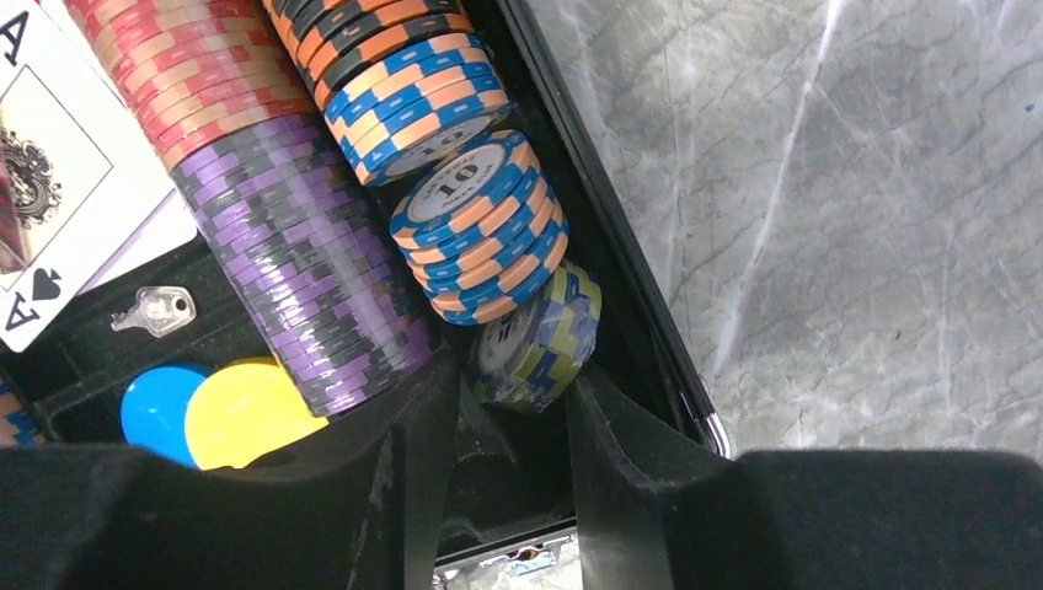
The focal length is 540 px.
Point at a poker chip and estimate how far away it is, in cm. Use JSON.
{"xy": [534, 347], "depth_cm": 12.1}
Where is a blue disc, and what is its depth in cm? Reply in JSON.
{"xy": [158, 396], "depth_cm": 17.6}
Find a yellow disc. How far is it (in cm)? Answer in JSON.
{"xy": [247, 417], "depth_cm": 16.3}
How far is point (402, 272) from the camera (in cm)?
13.5
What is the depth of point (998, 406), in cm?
15.0
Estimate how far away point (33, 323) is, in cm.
15.9
